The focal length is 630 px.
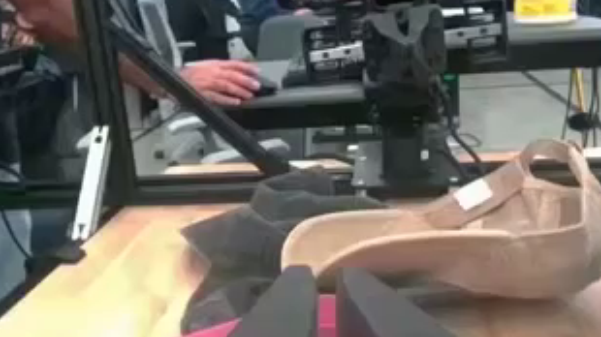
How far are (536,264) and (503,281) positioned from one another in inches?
1.00

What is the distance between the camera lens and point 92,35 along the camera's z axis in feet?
2.405

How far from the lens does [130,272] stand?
0.601m

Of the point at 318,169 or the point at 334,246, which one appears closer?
the point at 334,246

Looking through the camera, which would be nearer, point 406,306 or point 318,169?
point 406,306

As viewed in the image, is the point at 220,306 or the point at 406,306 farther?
the point at 220,306

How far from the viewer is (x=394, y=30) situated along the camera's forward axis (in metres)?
0.554

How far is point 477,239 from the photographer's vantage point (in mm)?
413

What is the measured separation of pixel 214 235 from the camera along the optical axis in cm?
56.9

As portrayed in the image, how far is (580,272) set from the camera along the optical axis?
0.431 meters

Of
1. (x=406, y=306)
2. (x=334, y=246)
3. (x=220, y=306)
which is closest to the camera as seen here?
(x=406, y=306)

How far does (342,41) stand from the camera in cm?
59.1

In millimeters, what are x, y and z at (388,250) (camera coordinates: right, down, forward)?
(58, 55, 419)

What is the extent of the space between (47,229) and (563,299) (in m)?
0.599

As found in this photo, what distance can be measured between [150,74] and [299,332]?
70.9 cm

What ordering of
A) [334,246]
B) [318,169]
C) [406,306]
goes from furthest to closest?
[318,169] → [334,246] → [406,306]

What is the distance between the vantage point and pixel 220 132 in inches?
29.89

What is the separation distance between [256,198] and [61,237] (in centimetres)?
29.0

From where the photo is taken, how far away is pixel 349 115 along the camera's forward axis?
1087mm

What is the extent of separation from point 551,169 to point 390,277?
0.773 ft

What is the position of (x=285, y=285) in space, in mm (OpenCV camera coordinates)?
(-2, 17, 92)

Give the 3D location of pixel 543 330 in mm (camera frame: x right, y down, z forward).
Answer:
(174, 117, 456)

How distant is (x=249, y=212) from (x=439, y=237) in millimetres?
242
